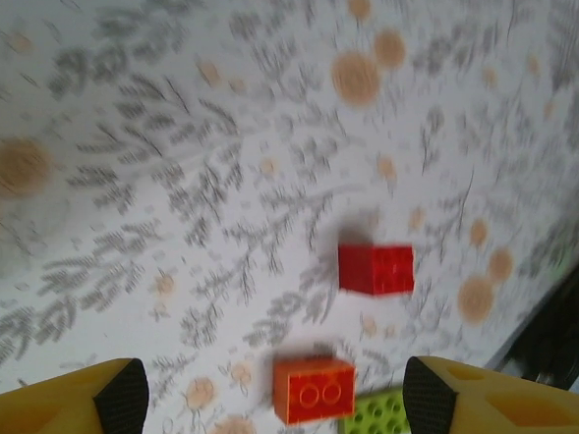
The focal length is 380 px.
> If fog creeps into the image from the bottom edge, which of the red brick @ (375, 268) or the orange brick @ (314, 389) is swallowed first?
the orange brick
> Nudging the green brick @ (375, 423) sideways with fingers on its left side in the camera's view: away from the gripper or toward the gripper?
away from the gripper
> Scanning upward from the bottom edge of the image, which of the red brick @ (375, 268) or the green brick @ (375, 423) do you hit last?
the red brick
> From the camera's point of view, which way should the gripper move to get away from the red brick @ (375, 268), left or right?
left
